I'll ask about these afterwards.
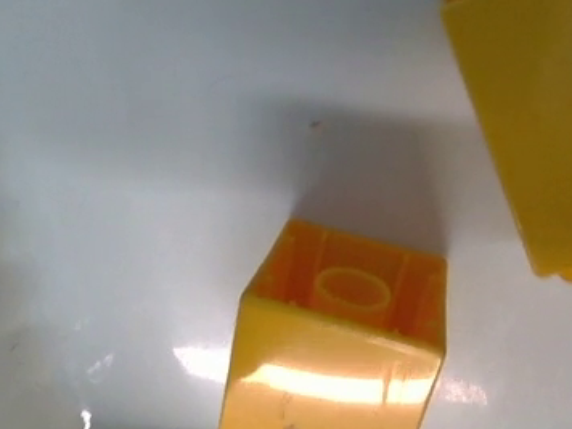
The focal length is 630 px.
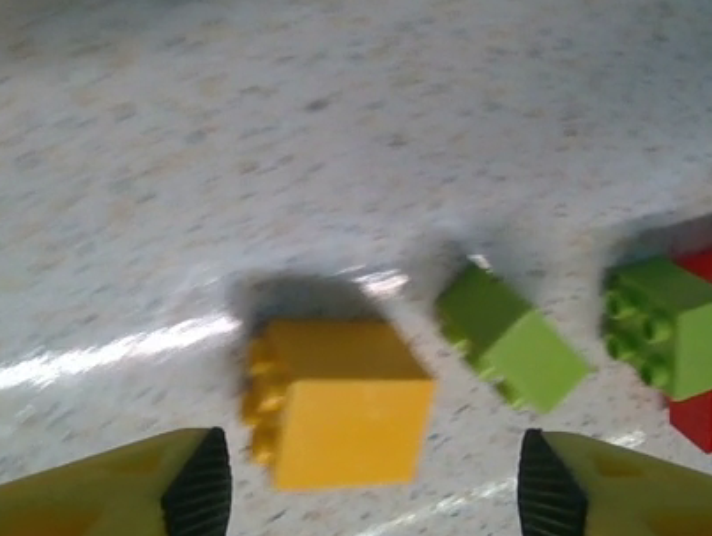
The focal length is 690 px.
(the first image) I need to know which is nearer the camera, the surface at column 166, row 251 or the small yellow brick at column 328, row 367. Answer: the small yellow brick at column 328, row 367
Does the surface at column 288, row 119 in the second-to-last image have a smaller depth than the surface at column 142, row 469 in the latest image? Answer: nope
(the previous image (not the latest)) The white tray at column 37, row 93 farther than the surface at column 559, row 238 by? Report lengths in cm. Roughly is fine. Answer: 4 cm
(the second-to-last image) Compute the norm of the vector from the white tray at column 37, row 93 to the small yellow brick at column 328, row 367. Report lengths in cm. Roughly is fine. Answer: 8 cm
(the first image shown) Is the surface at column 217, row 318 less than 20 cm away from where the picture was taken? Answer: yep
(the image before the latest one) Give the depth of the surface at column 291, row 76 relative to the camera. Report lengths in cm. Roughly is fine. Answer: 11 cm
